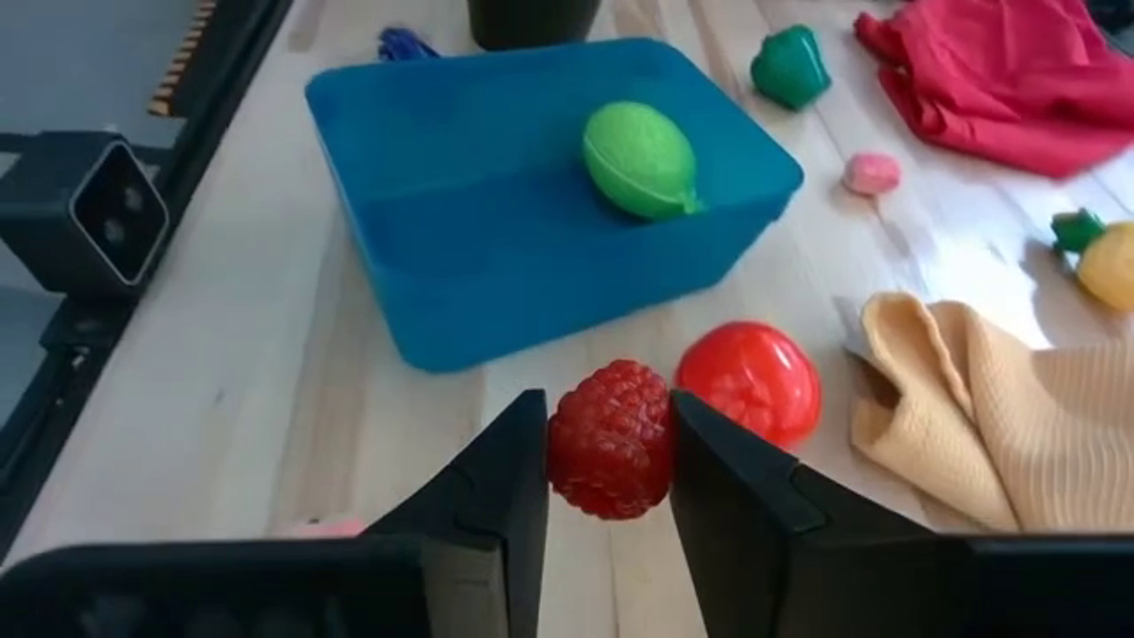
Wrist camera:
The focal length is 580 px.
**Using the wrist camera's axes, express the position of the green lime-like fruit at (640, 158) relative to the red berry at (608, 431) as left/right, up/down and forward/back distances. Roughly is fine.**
right by 30 millimetres / up by 95 millimetres / forward by 182 millimetres

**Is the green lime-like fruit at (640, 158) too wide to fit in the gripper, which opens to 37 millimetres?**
yep

